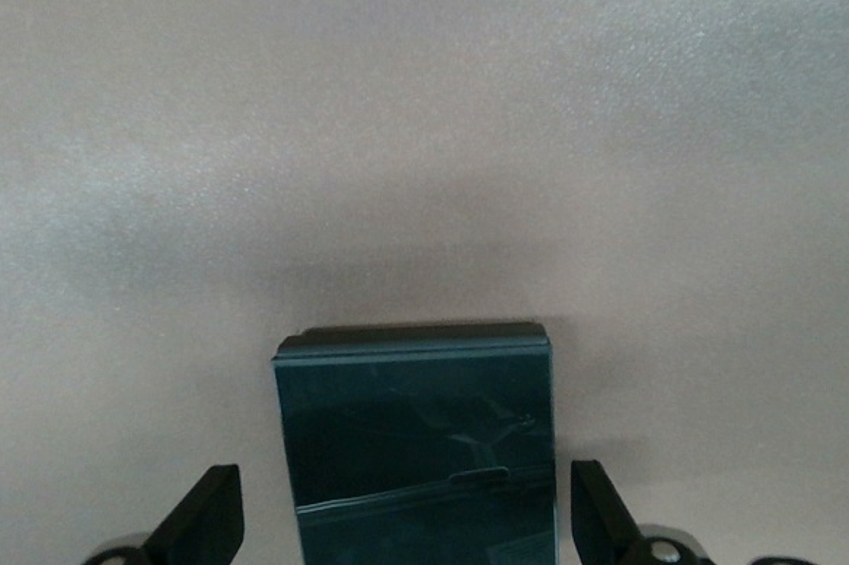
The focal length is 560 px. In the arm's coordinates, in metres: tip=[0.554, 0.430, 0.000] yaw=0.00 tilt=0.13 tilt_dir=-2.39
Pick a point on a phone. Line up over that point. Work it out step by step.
Phone: pixel (417, 455)
Going straight down, the gripper lands at: (406, 472)
Error right in the picture ~ 0.005 m
Error up in the picture ~ 0.014 m
Picture right, in the arm's axes = (cos(yaw), sin(yaw)) = (cos(0.00), sin(0.00)) = (1.000, 0.000)
Picture up, in the arm's axes = (-sin(yaw), cos(yaw)) = (0.000, 1.000)
Move = error right * picture right + error up * picture up = 0.005 * (1.000, 0.000) + 0.014 * (0.000, 1.000) = (0.005, 0.014) m
New position = tip + move = (0.554, 0.430) + (0.005, 0.014) = (0.559, 0.444) m
Distance to move = sqrt(0.005**2 + 0.014**2) = 0.015 m
Lined up before moving (within 0.02 m)? 0.015 < 0.02, so yes
